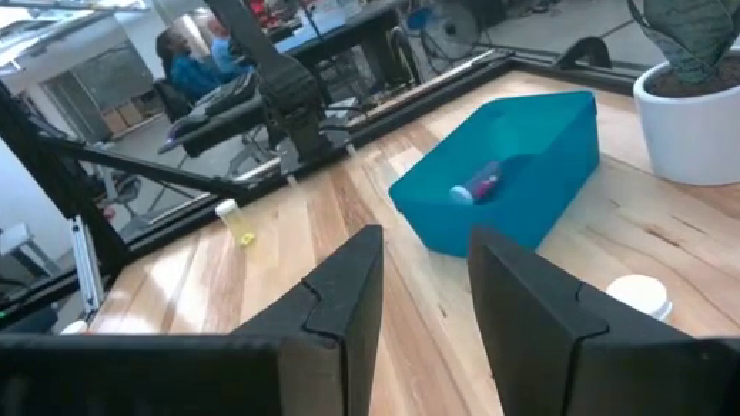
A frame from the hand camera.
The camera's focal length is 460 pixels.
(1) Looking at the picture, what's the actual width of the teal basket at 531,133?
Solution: 19.0 cm
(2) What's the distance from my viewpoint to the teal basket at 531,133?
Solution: 48.6 cm
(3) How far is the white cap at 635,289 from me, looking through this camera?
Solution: 22.6 cm
